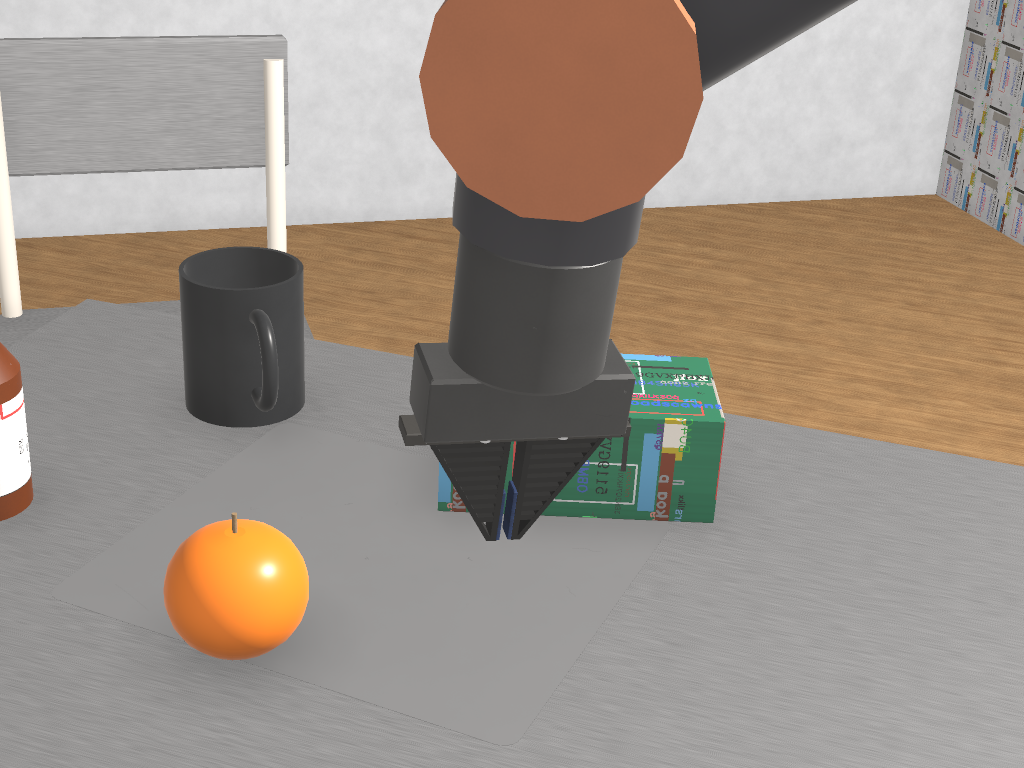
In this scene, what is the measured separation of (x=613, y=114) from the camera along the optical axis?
1.659 feet

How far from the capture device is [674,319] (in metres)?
3.43

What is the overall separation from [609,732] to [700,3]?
345 mm

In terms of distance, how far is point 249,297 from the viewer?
2.990 ft

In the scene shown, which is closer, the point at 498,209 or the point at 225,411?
the point at 498,209

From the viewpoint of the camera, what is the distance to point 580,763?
0.67m

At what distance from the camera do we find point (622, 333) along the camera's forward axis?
3.34 meters

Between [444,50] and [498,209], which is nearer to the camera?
[444,50]

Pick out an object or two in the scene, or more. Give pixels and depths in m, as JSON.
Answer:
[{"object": "mug", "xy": [243, 335], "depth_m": 0.921}]

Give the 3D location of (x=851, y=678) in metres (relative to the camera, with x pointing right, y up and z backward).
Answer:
(0.169, -0.146, -0.736)

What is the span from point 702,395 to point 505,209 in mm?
347

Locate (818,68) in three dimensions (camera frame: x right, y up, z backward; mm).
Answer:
(856, 881, -4132)

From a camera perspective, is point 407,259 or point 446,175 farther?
point 446,175

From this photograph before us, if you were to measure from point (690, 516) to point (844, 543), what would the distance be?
8.9cm

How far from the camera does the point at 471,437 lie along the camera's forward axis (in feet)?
2.00

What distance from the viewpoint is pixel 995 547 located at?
858mm

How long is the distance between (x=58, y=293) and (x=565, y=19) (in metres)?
3.09

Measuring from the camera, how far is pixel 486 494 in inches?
25.25
